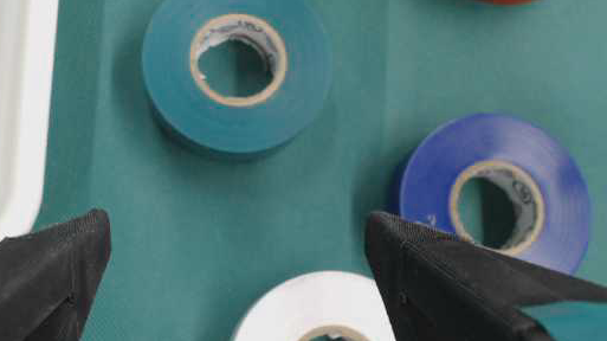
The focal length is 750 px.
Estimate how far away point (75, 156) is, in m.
0.289
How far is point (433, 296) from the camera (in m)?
0.129
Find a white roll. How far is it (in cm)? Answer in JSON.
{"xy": [327, 303], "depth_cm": 27.2}
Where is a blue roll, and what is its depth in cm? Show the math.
Location: (250, 8)
Edge pixels: (143, 64), (331, 64)
Span in pixels = 331 - 143 = 188 px
True span ≈ 7.1 cm
Distance from the camera = focal length × true span / span in pixels = 750 × 7.1 / 188 = 28.3 cm
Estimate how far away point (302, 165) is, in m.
0.297
